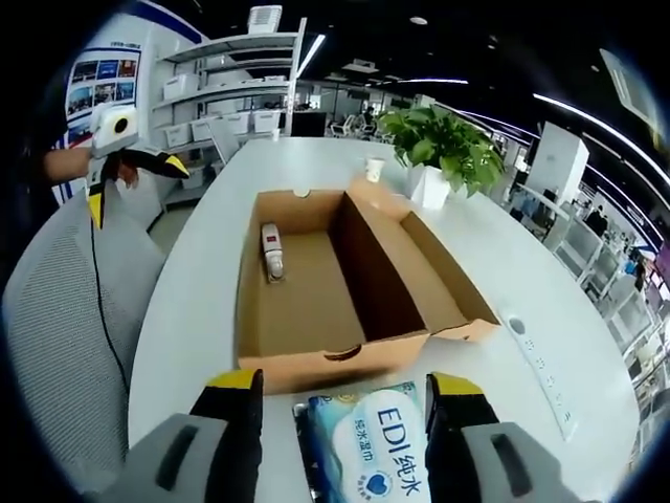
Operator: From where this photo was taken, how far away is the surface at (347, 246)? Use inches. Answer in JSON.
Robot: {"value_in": 14.1}
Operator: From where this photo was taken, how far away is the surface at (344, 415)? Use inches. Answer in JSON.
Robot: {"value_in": 5.4}
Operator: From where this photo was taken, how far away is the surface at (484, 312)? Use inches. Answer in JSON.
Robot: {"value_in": 10.6}
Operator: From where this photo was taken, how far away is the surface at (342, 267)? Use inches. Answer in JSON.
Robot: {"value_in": 13.9}
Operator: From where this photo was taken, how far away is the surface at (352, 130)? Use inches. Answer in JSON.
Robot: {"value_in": 181.2}
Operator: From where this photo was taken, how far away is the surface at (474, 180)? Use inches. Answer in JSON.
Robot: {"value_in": 19.4}
